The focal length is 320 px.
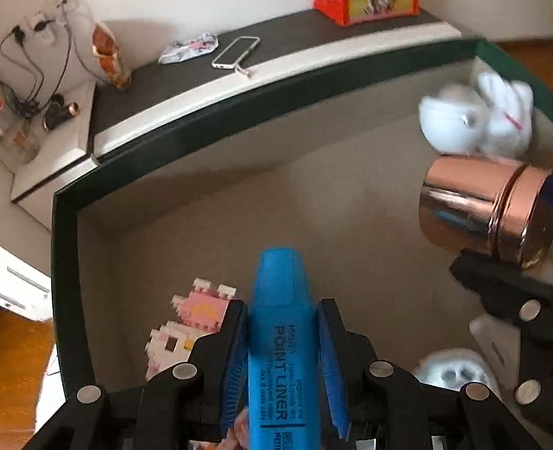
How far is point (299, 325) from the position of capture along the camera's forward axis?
105 millimetres

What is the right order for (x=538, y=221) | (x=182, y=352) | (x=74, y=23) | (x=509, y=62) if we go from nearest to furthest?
(x=538, y=221) → (x=182, y=352) → (x=509, y=62) → (x=74, y=23)

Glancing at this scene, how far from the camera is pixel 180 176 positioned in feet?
0.530

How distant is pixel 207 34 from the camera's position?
892 mm

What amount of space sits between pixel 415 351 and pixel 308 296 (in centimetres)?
5.9

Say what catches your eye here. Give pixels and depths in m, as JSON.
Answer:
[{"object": "blue highlighter", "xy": [280, 384], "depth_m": 0.096}, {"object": "green-rimmed tray", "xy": [62, 248], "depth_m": 0.126}]

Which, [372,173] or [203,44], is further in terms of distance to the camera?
[203,44]

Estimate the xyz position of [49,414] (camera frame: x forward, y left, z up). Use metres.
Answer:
(0.133, 0.137, -0.114)

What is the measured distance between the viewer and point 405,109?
0.602 ft

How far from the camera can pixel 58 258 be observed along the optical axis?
0.399 feet

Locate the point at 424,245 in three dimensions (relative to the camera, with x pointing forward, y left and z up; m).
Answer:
(0.151, -0.075, -0.010)

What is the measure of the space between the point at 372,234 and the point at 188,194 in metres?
0.100

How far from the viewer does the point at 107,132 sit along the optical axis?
0.756 metres

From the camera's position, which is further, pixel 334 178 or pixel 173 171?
pixel 334 178

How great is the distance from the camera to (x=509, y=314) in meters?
0.086

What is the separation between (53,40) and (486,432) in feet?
3.739

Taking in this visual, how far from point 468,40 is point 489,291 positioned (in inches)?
6.32

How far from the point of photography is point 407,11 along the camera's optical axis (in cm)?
84.7
